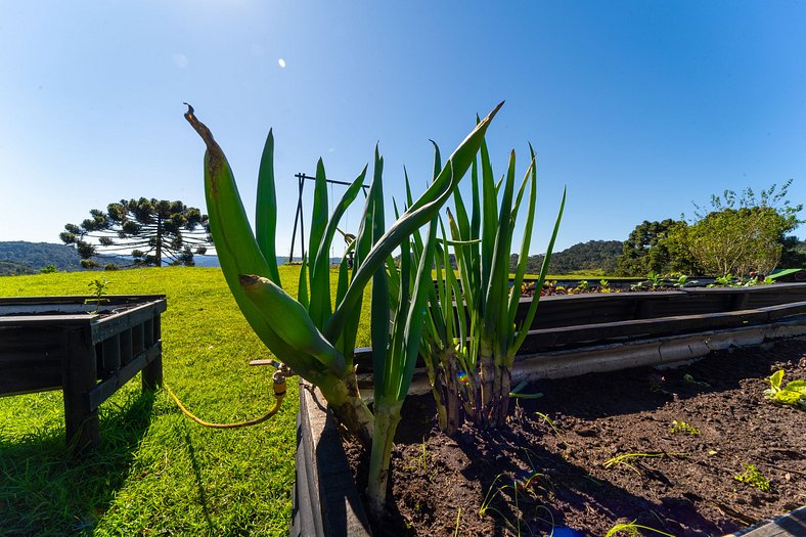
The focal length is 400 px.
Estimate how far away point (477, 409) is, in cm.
85.3
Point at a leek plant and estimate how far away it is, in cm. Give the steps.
Position in the image: (395, 342)
Endpoints: (379, 161), (379, 517)
Size in pixels = 517 - 161 = 356 px
True size: about 54.0 cm
Distance from the camera = focal length * true size / size in pixels = 400 * 54.0 / 356 = 60.7 cm
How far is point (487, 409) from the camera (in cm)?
85.4
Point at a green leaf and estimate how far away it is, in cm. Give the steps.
Position in the image: (411, 220)
Endpoints: (325, 332), (501, 103)
Size in pixels = sqrt((501 - 325)^2 + (332 - 103)^2) = 289 px
True size: about 35.2 cm
Distance from the camera = focal length * true size / size in pixels = 400 * 35.2 / 289 = 48.7 cm
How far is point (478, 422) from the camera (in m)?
0.860
